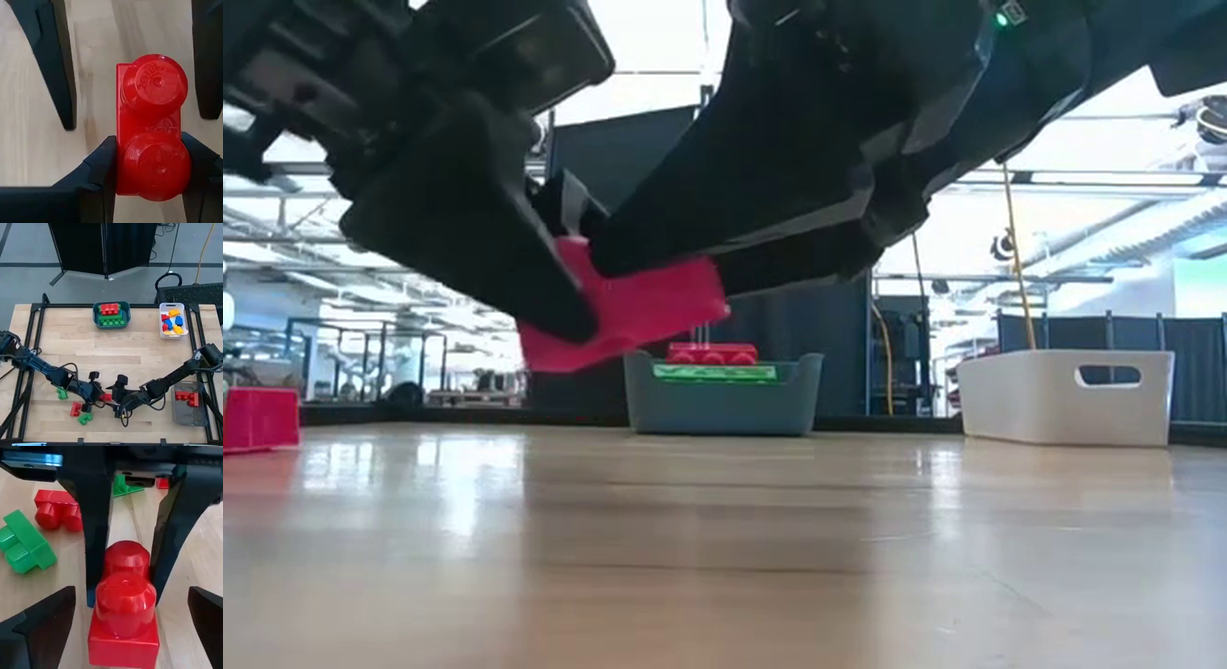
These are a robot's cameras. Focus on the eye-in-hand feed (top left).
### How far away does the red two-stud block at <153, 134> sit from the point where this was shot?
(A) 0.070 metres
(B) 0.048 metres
(A)

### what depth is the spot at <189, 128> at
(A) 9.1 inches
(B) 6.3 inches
(B)

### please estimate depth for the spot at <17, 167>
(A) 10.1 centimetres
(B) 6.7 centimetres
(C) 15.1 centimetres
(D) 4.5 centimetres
(C)

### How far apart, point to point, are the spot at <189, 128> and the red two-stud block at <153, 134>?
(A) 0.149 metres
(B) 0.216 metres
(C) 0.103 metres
(C)

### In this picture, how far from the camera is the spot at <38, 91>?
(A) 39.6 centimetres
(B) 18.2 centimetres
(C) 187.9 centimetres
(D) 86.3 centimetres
(B)

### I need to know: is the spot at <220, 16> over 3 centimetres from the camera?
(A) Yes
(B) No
(A)

